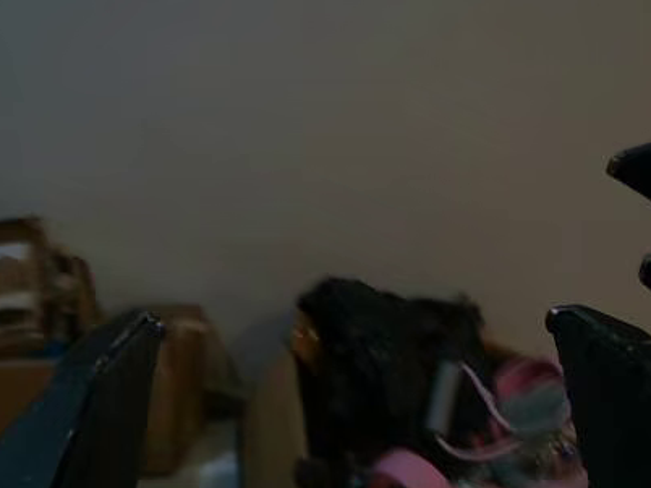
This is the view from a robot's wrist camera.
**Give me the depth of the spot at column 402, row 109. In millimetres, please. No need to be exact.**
about 812 mm

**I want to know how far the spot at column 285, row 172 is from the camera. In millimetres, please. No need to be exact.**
about 850 mm

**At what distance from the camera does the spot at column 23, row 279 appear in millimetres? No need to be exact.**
about 767 mm

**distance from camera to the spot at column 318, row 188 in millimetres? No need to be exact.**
about 852 mm

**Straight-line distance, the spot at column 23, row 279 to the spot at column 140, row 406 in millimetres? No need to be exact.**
about 748 mm

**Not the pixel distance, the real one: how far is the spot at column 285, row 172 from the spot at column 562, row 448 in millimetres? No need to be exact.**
about 457 mm

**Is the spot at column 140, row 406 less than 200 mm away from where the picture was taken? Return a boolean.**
true

